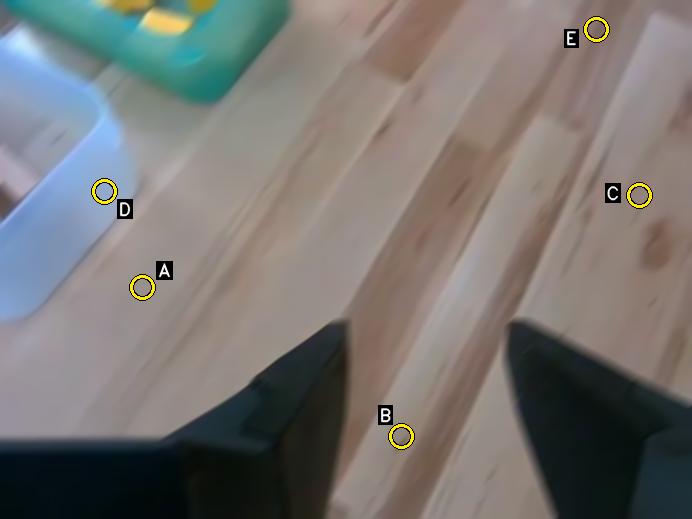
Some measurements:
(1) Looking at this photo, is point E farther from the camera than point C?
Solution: yes
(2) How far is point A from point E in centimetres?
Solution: 36.5 centimeters
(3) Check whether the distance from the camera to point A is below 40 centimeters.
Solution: yes
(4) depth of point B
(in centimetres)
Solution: 24.2 centimeters
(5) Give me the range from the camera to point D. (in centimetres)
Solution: 26.3 centimeters
